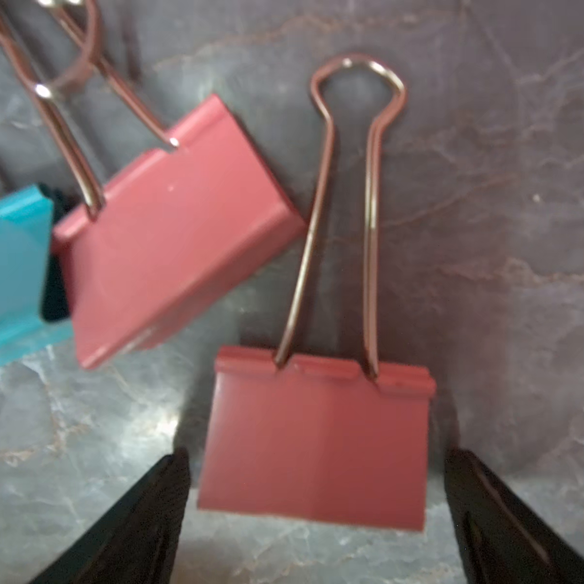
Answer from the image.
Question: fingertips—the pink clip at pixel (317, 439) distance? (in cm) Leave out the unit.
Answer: 2.8

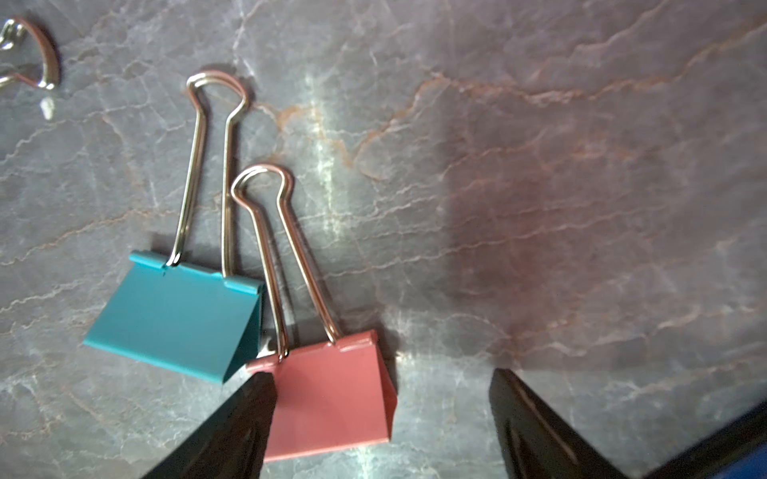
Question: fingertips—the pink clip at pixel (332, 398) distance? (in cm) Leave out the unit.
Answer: 1.8

